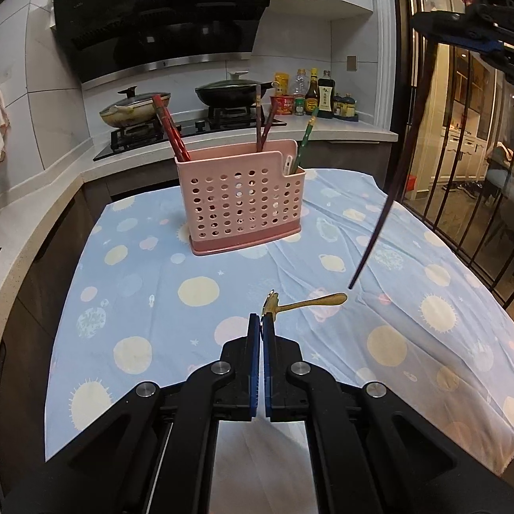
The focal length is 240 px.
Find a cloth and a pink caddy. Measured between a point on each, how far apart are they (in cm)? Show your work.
Cloth: pixel (134, 277), depth ≈ 32.2 cm
Pink caddy: pixel (241, 198), depth ≈ 32.6 cm
Difference in the image plane ≈ 19.3 cm
Depth difference = 32.6 - 32.2 = 0.4 cm
Straight-line distance = sqrt(difference in the image plane^2 + depth difference^2) = sqrt(19.3^2 + 0.4^2) = 19.3 cm
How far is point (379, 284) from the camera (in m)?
0.312
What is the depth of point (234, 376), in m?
0.077
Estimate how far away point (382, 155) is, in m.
0.984
